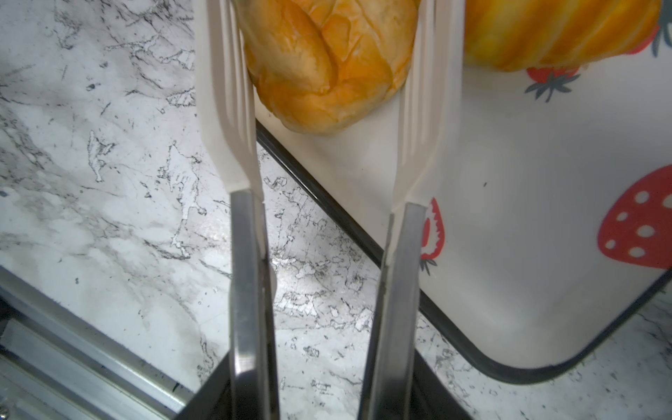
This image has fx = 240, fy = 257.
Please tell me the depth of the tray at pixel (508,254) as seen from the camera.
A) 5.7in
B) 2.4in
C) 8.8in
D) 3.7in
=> A) 5.7in
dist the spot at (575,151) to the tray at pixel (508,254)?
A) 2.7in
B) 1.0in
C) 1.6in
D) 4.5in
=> A) 2.7in
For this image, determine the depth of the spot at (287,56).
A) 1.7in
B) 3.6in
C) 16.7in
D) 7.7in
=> B) 3.6in
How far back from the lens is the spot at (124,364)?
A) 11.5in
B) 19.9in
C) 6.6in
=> C) 6.6in
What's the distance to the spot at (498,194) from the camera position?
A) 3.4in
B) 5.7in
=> B) 5.7in
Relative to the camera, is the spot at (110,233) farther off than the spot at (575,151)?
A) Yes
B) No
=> A) Yes
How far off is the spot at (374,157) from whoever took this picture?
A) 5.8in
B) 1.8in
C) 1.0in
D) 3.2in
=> A) 5.8in
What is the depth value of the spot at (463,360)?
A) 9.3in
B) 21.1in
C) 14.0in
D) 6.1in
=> D) 6.1in
